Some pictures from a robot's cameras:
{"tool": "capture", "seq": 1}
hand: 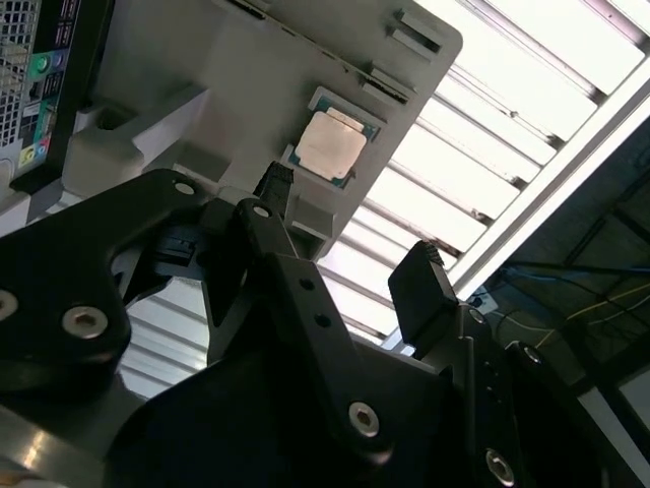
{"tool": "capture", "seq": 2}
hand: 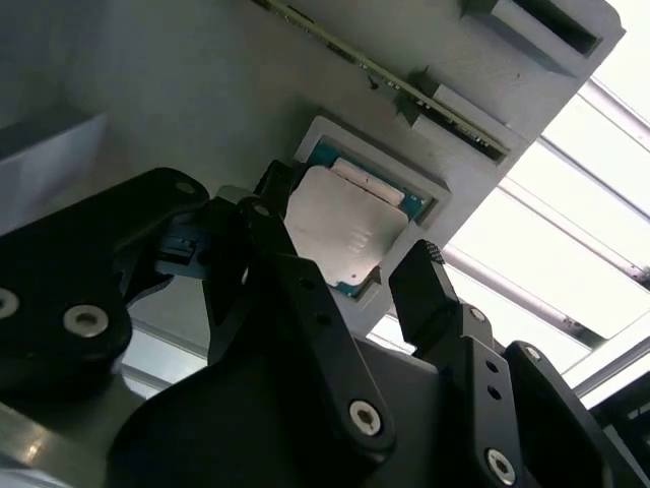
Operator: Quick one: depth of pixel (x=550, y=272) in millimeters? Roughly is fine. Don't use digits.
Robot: One hundred eighty-four millimetres.
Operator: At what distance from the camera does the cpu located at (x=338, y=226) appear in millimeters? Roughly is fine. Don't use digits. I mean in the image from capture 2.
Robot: One hundred fifty-one millimetres.
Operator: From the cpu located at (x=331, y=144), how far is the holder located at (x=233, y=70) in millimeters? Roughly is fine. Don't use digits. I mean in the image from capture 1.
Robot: Eighty-six millimetres.
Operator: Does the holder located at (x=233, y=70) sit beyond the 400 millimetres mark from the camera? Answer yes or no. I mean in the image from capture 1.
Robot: No.
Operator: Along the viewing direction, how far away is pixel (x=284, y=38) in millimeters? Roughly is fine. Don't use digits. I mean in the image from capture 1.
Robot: Two hundred seventy-one millimetres.
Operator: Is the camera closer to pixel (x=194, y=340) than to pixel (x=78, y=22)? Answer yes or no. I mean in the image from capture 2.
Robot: No.
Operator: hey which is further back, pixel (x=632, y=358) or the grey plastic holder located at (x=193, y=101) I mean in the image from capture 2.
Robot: Pixel (x=632, y=358).
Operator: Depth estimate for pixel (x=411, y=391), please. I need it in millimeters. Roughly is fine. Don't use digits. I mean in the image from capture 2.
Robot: Eighty-four millimetres.
